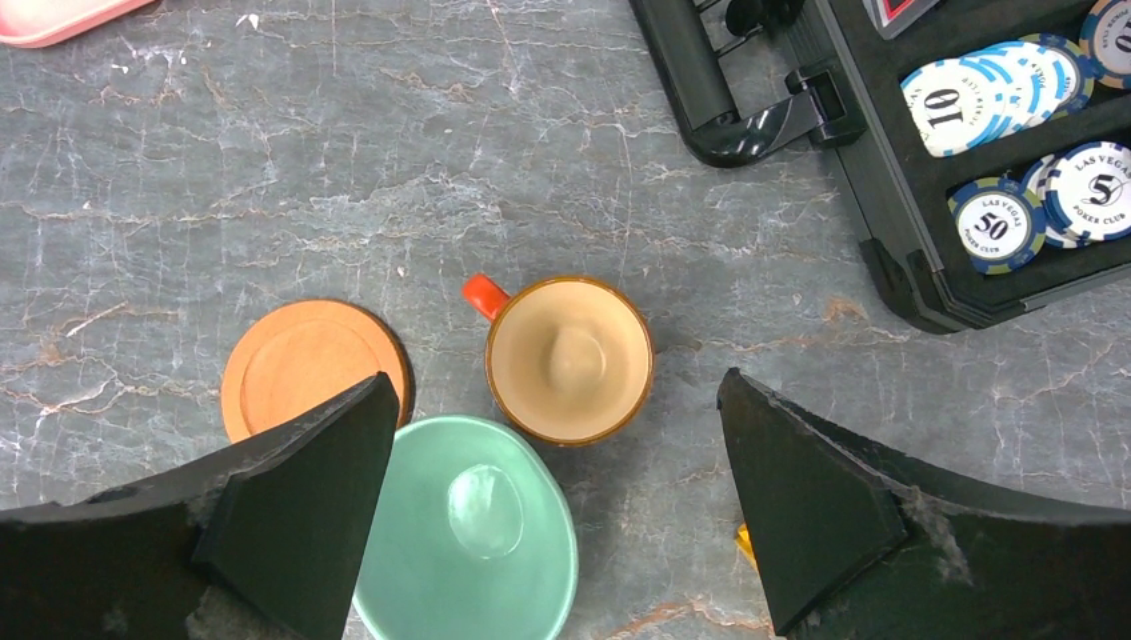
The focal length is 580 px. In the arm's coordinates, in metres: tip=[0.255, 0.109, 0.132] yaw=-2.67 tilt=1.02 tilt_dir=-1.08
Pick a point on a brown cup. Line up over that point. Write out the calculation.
Brown cup: at (567, 339)
Spot straight below the gripper: (566, 391)
Gap right in the picture ≈ 0.001 m
Gap up in the picture ≈ 0.020 m
Picture right, in the arm's axes = (cos(yaw), sin(yaw)) = (cos(-2.67), sin(-2.67)) = (-0.891, -0.454)
Picture up, in the arm's axes = (-sin(yaw), cos(yaw)) = (0.454, -0.891)
Move = gap right * picture right + gap up * picture up = 0.001 * (-0.891, -0.454) + 0.020 * (0.454, -0.891) = (0.008, -0.018) m
Goal = tip + move = (0.255, 0.109) + (0.008, -0.018) = (0.263, 0.091) m
Length of the move = sqrt(0.008^2 + (-0.018)^2) = 0.01970 m
Lined up already (within 0.02 m)? 0.01970 < 0.02, so yes
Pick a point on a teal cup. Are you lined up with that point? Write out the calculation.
Teal cup: at (468, 563)
Spot straight below the gripper: (566, 391)
Gap right in the picture ≈ -0.046 m
Gap up in the picture ≈ -0.077 m
Picture right, in the arm's axes = (cos(yaw), sin(yaw)) = (cos(-2.67), sin(-2.67)) = (-0.891, -0.454)
Picture up, in the arm's axes = (-sin(yaw), cos(yaw)) = (0.454, -0.891)
Move = gap right * picture right + gap up * picture up = -0.046 * (-0.891, -0.454) + (-0.077) * (0.454, -0.891) = (0.006, 0.089) m
Goal = tip + move = (0.255, 0.109) + (0.006, 0.089) = (0.261, 0.198) m
Length of the move = sqrt(0.006^2 + 0.089^2) = 0.089 m
Lined up (within 0.02 m)? 0.089 >= 0.02, so no
